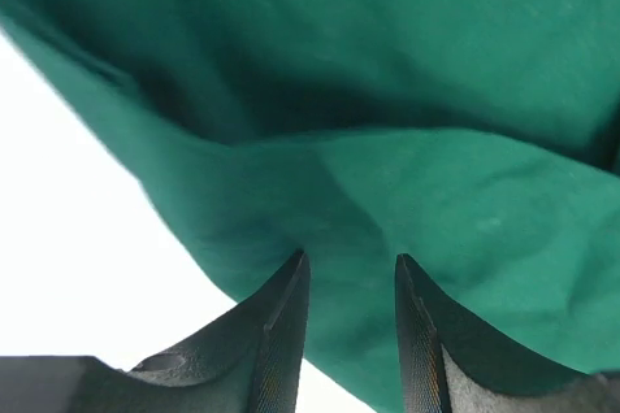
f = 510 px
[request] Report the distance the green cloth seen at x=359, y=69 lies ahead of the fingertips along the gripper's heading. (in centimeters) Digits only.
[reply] 3
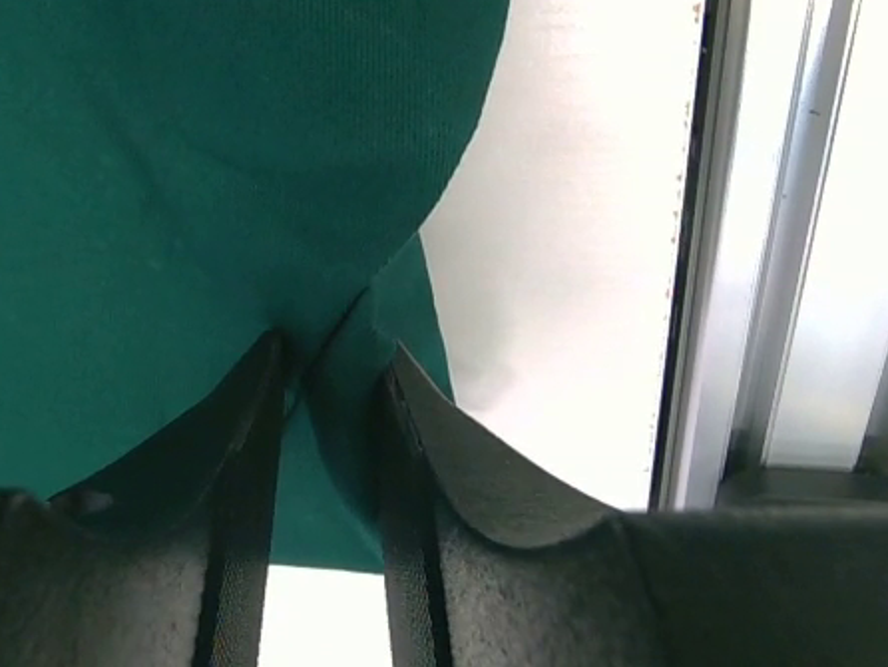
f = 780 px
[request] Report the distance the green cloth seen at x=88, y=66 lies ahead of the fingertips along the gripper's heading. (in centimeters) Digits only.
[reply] 3
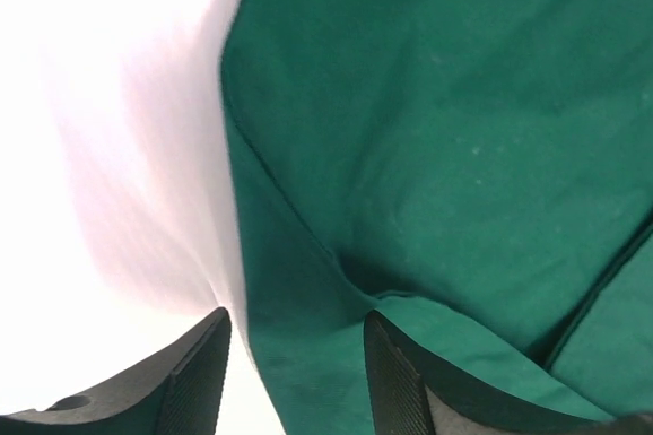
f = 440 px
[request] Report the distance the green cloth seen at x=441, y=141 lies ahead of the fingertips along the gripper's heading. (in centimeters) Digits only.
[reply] 4
